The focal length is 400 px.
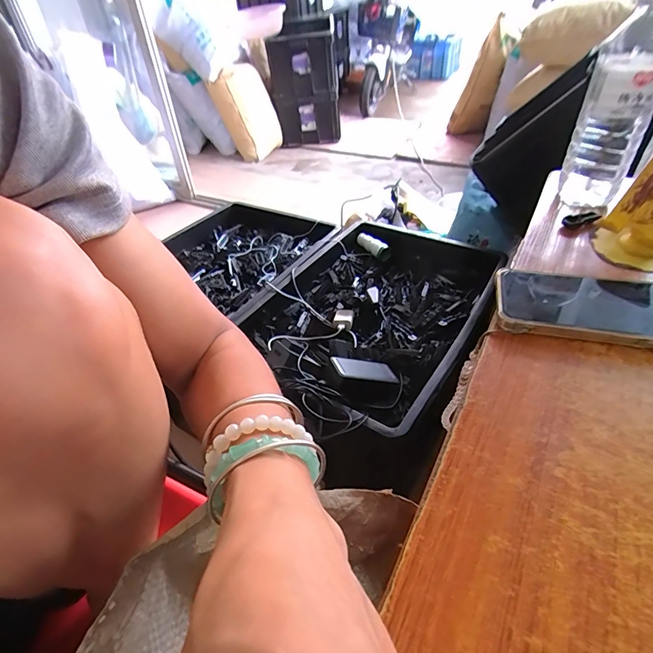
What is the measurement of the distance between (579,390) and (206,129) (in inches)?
108.75

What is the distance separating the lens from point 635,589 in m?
0.20

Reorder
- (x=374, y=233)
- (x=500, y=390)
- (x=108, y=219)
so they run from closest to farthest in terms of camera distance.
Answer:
1. (x=108, y=219)
2. (x=500, y=390)
3. (x=374, y=233)

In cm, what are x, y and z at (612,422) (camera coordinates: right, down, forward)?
(19.1, 6.4, 26.8)

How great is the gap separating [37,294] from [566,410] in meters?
0.31

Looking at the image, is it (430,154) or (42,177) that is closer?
(42,177)

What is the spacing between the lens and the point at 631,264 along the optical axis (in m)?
0.40

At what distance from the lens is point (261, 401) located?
0.743 ft

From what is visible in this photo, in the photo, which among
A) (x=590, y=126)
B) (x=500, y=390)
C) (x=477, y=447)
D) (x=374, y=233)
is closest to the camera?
(x=477, y=447)

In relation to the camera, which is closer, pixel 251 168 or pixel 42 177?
pixel 42 177

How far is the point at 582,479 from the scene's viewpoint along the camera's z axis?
0.788 ft

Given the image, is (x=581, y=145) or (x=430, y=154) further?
(x=430, y=154)

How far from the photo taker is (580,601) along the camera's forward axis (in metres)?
0.19

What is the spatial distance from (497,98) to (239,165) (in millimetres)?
1483

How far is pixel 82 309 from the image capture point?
0.14 metres

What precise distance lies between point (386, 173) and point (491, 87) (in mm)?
719

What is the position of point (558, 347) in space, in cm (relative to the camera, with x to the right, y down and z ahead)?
(18.7, 1.7, 32.3)

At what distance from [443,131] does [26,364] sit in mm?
2845

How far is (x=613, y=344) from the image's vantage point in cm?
31.8

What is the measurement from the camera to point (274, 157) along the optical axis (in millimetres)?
2493

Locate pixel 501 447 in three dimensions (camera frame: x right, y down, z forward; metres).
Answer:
(0.113, 0.078, 0.258)

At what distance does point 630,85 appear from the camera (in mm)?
415

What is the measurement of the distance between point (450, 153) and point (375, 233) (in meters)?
1.60
